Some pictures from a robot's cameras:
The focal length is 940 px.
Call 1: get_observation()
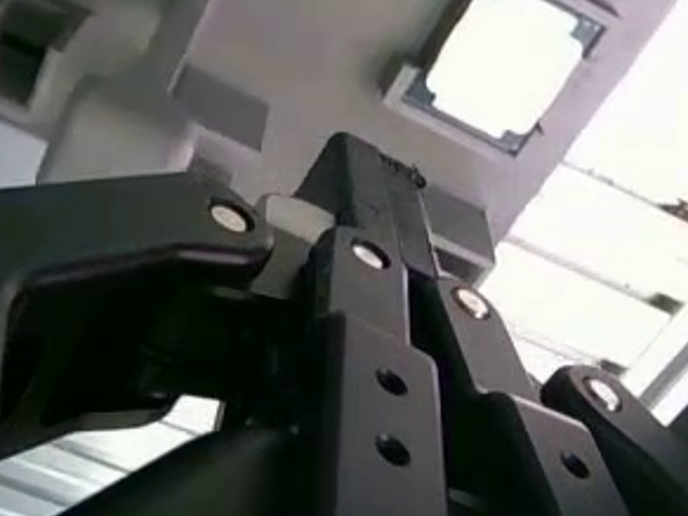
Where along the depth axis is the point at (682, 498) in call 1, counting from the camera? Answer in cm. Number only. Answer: 10.8
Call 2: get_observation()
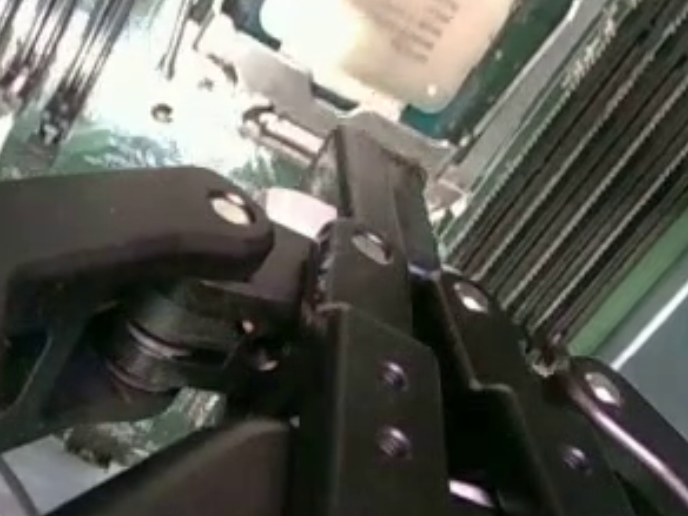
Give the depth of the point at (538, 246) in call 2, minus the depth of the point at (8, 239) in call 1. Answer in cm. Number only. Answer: 12.6
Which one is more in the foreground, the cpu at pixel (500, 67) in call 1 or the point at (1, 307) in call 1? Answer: point at (1, 307) in call 1
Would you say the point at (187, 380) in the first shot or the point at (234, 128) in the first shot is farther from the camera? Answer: point at (234, 128) in the first shot
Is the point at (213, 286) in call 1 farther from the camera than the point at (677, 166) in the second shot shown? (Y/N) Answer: N
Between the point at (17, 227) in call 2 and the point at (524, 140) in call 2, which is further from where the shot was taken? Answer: point at (524, 140) in call 2
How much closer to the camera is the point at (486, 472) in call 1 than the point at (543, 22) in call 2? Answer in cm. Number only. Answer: 8.7
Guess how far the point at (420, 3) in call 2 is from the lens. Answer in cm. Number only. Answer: 18.3
